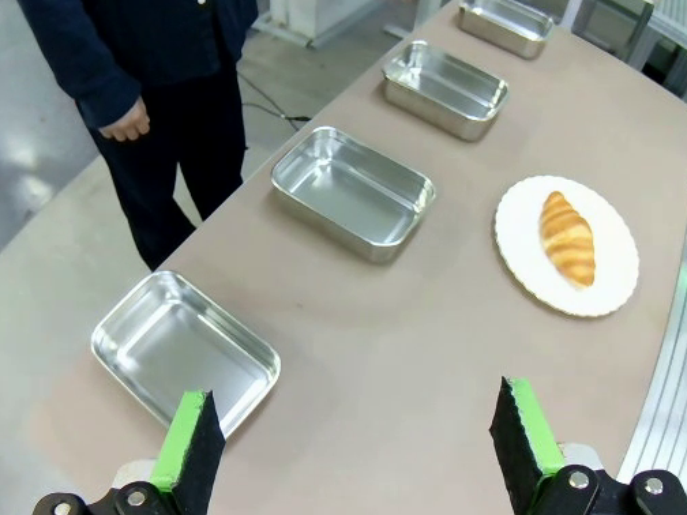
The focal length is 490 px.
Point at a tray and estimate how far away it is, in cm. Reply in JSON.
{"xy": [169, 342], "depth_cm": 52.8}
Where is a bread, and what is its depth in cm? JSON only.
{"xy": [566, 233], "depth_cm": 59.0}
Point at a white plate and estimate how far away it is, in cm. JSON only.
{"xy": [518, 215], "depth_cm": 62.8}
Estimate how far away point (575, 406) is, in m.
0.513
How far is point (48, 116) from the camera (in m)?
2.018
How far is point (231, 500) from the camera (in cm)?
46.0
